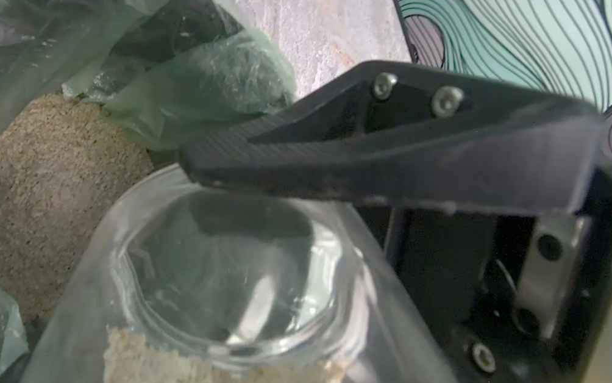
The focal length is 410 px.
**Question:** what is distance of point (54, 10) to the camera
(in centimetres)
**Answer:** approx. 14.6 centimetres

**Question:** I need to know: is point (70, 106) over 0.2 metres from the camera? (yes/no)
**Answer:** yes

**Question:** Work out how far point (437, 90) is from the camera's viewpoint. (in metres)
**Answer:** approx. 0.110 metres

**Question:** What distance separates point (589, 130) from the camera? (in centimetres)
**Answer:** approx. 9.7 centimetres

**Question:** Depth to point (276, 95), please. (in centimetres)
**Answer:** approx. 19.8 centimetres

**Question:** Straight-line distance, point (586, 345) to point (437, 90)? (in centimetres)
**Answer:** approx. 6.7 centimetres

